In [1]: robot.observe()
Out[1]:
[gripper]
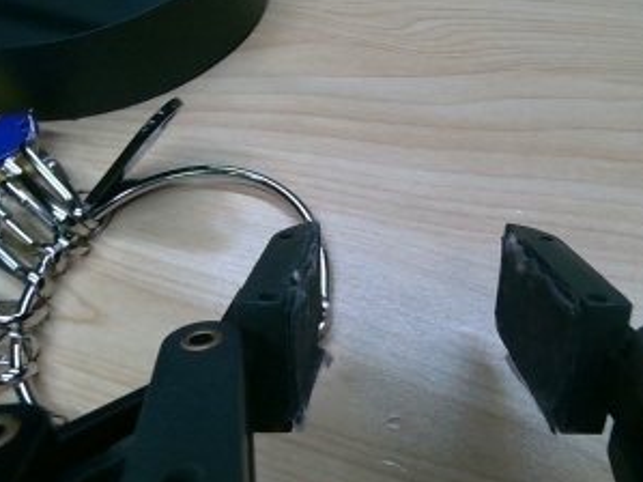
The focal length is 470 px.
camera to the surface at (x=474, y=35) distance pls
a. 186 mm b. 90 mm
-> a
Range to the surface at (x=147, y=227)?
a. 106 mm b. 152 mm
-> b
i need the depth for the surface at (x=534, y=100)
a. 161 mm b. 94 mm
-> a
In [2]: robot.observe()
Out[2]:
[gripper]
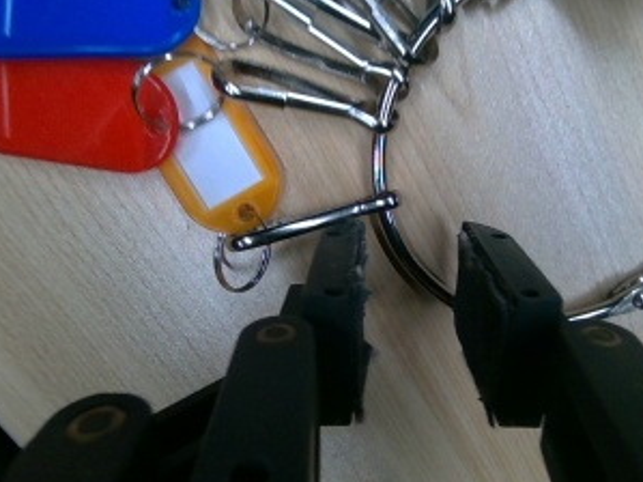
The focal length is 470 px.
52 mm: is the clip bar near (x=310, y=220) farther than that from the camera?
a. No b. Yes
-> b
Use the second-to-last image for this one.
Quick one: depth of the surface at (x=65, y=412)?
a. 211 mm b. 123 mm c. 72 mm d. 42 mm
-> b
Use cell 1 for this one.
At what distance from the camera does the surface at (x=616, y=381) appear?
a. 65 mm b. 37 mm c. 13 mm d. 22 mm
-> a
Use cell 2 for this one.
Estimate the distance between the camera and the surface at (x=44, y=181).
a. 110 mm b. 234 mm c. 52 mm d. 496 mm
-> a
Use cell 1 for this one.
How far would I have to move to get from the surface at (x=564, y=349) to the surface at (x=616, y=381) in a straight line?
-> 8 mm
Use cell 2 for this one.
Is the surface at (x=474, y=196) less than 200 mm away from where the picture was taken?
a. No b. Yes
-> b
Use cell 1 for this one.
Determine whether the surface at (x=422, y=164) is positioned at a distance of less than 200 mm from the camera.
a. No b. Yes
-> b
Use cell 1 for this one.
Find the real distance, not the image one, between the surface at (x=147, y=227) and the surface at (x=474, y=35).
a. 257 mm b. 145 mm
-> b
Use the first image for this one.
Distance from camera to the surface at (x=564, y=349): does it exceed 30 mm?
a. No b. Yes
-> b
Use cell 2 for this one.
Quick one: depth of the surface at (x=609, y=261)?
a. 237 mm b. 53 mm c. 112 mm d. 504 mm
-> c
